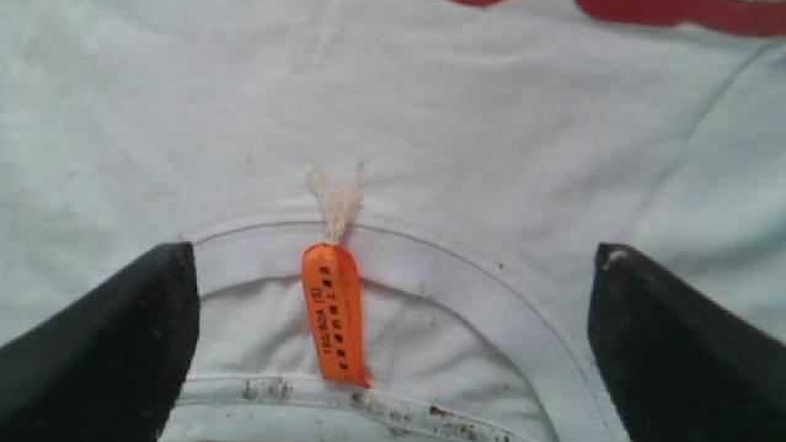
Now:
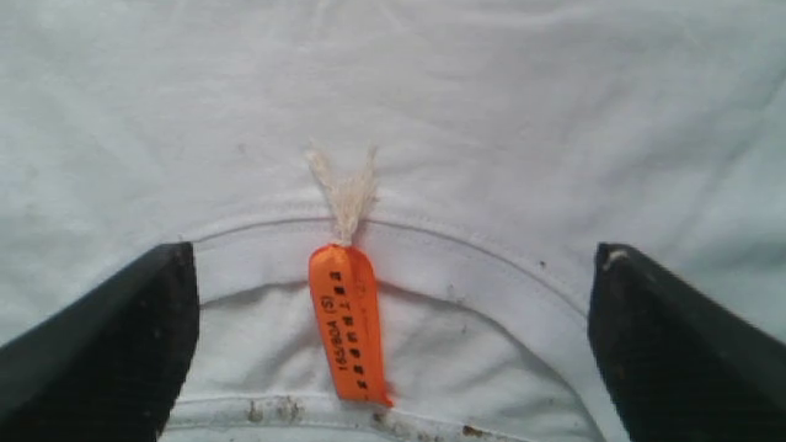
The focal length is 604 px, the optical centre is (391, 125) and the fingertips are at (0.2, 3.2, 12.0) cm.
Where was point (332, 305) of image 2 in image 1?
[321, 296]
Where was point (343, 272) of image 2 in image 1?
[331, 267]
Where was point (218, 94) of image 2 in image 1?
[231, 113]
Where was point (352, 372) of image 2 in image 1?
[335, 355]
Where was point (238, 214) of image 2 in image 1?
[243, 216]
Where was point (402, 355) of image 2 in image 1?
[379, 342]
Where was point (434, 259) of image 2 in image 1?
[409, 260]
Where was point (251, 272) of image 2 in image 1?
[252, 267]
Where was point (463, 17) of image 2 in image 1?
[439, 56]
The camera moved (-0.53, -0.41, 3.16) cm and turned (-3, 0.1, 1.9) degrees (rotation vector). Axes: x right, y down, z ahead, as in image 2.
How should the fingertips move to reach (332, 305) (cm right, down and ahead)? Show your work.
Match in image 1: (321, 296)
Lens distortion: small
Without the rotation = (321, 296) rotated by (3, -0.1, -1.9) degrees = (326, 265)
Disparity in y = 265 − 305 = -40 px
Pixels from centre = 265 − 125 = 140 px
Depth = (focal length × move down − pixels from centre × move ahead) / disparity = (604 × (-0.41) − 140 × 3.16) / (-40) = (-247.64 − 442.4) / (-40) = -690.04 / (-40) = 17.3 cm
Right of the camera = (x − centre x) × depth / focal length = (332 − 391) × 17.3 / 604 = -1.7 cm
Down from the camera = (y − centre y) × depth / focal length = (305 − 125) × 17.3 / 604 = 5.2 cm
From the fingertips = (right, down, depth) − fingertips = (-1.7, 5.2, 17.3) − (0.2, 3.2, 12.0) = (-1.9, 2.0, 5.3) cm
Would the fingertips close on that exact spot? no
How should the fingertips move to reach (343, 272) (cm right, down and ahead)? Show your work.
Match in image 1: (331, 267)
Lens distortion: small
Without the rotation = (331, 267) rotated by (3, -0.1, -1.9) degrees = (335, 236)
Disparity in y = 236 − 272 = -36 px
Pixels from centre = 236 − 125 = 111 px
Depth = (focal length × move down − pixels from centre × move ahead) / disparity = (604 × (-0.41) − 111 × 3.16) / (-36) = (-247.64 − 350.76) / (-36) = -598.4 / (-36) = 16.6 cm
Right of the camera = (x − centre x) × depth / focal length = (343 − 391) × 16.6 / 604 = -1.3 cm
Down from the camera = (y − centre y) × depth / focal length = (272 − 125) × 16.6 / 604 = 4.0 cm
From the fingertips = (right, down, depth) − fingertips = (-1.3, 4.0, 16.6) − (0.2, 3.2, 12.0) = (-1.5, 0.8, 4.6) cm
Would the fingertips close on that exact spot? no
